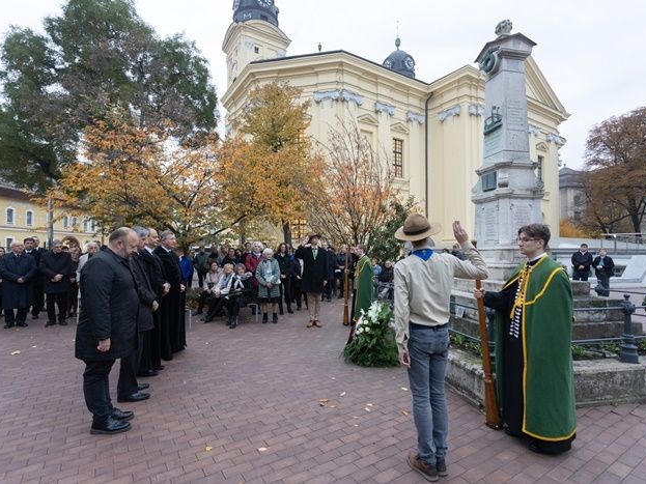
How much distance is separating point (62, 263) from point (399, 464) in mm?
9751

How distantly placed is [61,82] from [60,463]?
20.4 metres

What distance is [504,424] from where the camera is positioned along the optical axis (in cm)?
399

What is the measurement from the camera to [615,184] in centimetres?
3462

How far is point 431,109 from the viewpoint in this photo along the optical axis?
1345 inches

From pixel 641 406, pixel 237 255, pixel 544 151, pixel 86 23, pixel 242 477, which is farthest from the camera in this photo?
pixel 544 151

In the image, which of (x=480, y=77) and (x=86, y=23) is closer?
(x=86, y=23)

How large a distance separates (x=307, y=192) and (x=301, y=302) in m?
4.20

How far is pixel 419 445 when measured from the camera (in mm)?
3310

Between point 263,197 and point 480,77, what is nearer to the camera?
point 263,197

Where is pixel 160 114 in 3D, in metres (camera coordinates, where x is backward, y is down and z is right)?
(-17.50, -5.38, -6.86)

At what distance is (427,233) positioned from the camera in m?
3.32

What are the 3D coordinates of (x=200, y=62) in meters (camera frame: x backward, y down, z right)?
(-23.39, -10.12, -6.90)

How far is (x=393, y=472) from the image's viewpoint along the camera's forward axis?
3.34m

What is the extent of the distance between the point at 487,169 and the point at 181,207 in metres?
8.56

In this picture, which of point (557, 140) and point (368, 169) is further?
point (557, 140)

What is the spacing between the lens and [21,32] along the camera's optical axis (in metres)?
19.8

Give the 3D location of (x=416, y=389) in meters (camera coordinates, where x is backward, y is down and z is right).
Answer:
(-3.31, 1.18, 0.75)

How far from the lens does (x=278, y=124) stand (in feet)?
64.0

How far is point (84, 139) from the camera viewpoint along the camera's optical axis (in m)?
15.2

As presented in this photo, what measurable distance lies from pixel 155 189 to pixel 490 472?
36.0 feet

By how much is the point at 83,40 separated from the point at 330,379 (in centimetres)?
2229

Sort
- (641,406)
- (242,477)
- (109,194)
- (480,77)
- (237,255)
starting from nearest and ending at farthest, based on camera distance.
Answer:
(242,477), (641,406), (109,194), (237,255), (480,77)
